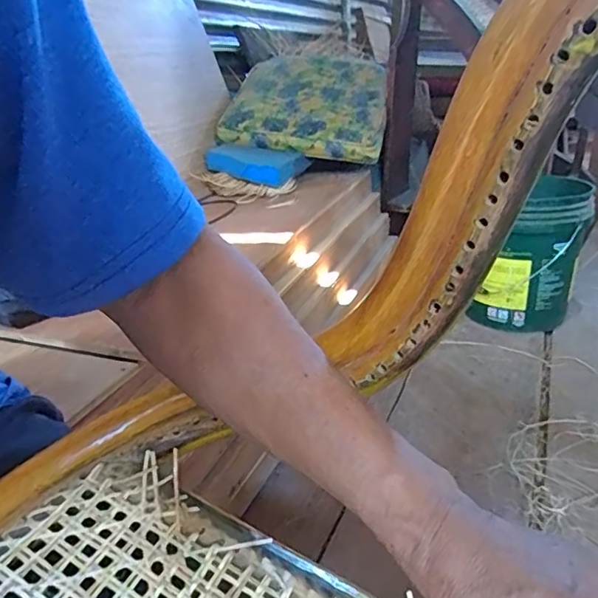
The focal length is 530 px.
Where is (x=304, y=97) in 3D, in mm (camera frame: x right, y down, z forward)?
(16, -589, 1557)

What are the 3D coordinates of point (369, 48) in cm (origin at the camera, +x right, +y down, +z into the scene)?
(29.7, -105.8, 224.6)

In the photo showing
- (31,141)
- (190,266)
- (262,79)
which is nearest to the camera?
(31,141)

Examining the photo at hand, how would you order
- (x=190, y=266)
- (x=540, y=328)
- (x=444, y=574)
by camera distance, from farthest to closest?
1. (x=540, y=328)
2. (x=190, y=266)
3. (x=444, y=574)

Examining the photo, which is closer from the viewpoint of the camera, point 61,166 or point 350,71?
point 61,166

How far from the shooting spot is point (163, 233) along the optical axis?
0.877 feet

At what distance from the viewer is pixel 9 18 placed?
20.4 centimetres

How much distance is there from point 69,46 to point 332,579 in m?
0.304

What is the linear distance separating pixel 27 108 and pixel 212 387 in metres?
0.162

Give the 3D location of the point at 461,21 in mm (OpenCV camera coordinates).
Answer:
(442, -758, 1452)

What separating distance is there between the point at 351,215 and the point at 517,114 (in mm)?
1104

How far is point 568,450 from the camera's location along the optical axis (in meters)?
0.892

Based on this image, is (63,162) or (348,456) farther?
(348,456)

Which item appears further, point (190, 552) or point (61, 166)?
point (190, 552)

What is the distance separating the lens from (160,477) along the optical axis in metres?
0.345

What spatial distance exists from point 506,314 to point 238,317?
1.137 metres

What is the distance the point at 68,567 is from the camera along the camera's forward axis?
300mm

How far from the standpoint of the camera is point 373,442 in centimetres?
27.6

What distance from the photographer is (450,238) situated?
273 mm

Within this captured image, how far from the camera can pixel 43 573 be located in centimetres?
29.5

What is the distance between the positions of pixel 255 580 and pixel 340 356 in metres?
0.136

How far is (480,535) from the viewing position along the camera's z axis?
0.846 ft

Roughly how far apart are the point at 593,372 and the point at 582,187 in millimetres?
435
